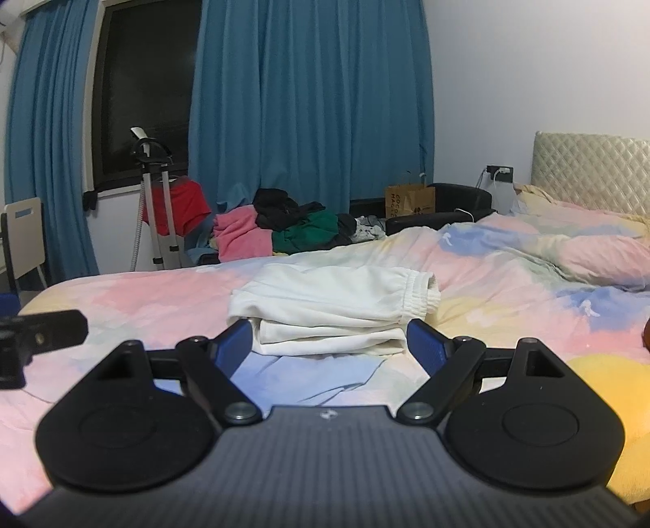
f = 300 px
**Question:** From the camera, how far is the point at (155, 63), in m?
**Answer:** 1.49

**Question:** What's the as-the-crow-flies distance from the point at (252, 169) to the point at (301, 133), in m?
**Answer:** 0.40

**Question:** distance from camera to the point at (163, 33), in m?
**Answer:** 1.44

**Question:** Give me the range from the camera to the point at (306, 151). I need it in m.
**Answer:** 1.88

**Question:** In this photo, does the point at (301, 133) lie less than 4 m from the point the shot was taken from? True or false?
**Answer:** True

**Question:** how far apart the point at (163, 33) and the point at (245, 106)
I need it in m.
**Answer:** 0.95

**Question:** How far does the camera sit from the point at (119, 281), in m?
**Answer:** 0.66

